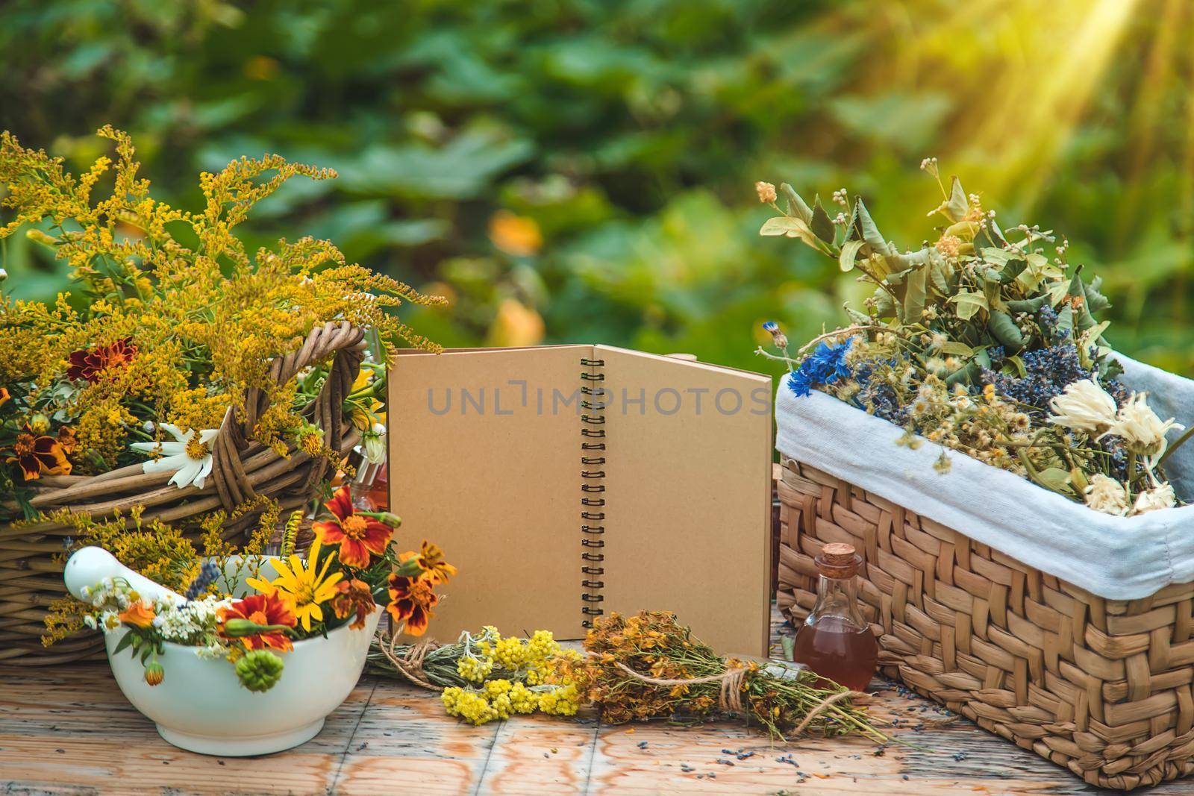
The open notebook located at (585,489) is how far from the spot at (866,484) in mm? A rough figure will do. 204 millimeters
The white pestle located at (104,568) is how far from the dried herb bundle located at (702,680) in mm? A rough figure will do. 386 millimeters
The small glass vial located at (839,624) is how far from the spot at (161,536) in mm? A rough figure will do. 451 millimeters
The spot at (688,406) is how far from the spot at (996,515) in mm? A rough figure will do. 239 millimeters
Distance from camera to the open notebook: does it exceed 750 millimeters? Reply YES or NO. YES
